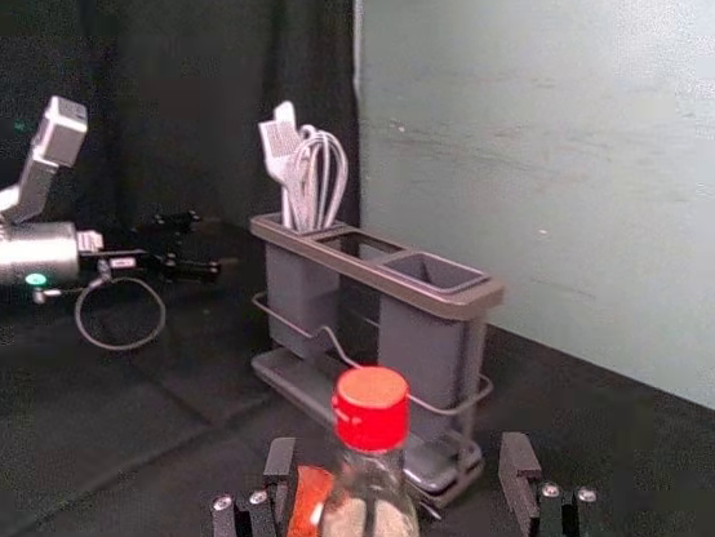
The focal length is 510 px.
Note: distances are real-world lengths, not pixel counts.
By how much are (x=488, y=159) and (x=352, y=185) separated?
0.346 m

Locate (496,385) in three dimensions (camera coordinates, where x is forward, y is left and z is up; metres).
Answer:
(0.506, -0.139, -0.117)

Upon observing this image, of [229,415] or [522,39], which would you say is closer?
[229,415]

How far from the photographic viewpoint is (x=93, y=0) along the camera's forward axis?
789 millimetres

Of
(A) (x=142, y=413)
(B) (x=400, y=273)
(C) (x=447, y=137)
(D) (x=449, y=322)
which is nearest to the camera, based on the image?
(D) (x=449, y=322)

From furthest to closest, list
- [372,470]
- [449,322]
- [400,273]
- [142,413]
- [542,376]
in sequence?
[542,376], [142,413], [400,273], [449,322], [372,470]

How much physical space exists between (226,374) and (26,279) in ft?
0.661

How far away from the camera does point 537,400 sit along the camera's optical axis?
0.482 meters

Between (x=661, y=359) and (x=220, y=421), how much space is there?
27.40 inches

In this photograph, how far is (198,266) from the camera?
52.7 cm

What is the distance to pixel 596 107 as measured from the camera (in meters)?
0.757

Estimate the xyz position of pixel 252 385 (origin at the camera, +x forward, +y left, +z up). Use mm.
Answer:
(495, 102, -113)

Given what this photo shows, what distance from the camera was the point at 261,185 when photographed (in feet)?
3.424

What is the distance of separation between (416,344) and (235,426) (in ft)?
0.625

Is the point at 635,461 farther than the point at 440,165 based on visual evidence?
No

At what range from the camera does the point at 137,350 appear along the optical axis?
0.547 m

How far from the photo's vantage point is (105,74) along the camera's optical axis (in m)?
0.833

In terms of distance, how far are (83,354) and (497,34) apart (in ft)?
2.524

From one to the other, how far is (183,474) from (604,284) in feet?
2.315

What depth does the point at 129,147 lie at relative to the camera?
0.890m

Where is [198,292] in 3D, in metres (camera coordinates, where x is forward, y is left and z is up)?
(0.669, 0.209, -0.031)

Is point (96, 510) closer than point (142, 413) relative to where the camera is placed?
Yes

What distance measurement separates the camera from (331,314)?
1.552 feet
